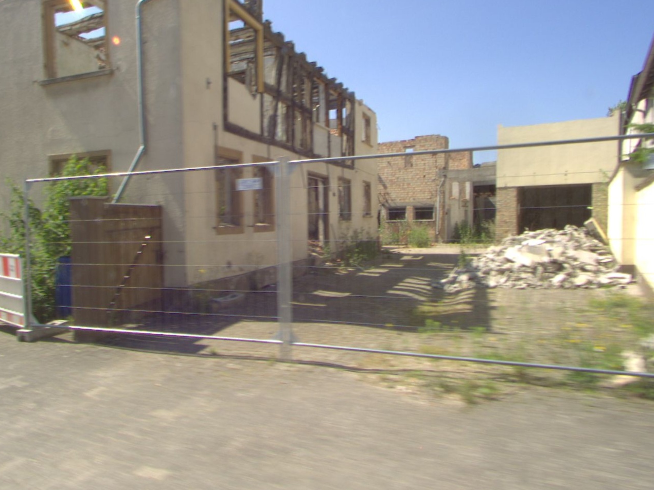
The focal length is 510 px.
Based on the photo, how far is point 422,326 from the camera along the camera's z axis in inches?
285

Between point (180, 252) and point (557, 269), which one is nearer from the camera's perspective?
point (180, 252)

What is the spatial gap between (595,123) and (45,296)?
62.8ft

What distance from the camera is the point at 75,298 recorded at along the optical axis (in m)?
5.86

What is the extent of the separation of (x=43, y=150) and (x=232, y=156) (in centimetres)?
327

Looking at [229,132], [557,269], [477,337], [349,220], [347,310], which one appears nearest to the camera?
[477,337]

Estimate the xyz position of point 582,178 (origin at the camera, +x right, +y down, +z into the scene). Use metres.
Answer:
(9.21, -2.34, 19.67)

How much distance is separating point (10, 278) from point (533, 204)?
2656 cm

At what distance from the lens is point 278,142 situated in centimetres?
1119

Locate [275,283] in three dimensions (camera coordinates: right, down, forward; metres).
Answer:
(-1.12, 0.77, 10.68)

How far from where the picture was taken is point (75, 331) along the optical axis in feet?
19.5

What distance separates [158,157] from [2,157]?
3.34 m

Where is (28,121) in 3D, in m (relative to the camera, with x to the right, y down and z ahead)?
(-5.20, -2.07, 8.26)

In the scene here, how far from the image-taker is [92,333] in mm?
5831

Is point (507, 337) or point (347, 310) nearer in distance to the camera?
point (507, 337)

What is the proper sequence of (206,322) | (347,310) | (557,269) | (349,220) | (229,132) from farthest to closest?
1. (349,220)
2. (557,269)
3. (229,132)
4. (347,310)
5. (206,322)

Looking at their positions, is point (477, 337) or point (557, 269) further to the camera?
point (557, 269)

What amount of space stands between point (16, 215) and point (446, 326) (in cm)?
665

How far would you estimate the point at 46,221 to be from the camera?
289 inches

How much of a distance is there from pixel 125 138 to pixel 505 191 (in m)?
16.6

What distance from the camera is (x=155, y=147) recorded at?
7547 mm

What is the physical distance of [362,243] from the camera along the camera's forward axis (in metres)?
17.3

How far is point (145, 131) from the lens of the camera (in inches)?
296
